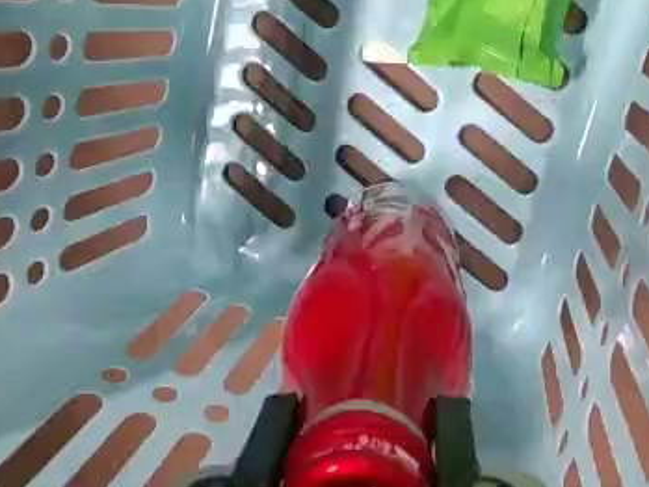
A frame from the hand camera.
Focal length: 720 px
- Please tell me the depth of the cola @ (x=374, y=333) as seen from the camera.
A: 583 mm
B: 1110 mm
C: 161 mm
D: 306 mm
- C
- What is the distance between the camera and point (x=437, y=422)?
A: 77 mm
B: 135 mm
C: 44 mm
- B
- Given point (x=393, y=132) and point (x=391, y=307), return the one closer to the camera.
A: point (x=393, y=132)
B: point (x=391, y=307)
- B
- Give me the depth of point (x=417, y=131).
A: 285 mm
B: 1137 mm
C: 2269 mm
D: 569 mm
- A
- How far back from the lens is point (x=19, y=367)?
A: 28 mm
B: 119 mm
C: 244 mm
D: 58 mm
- C
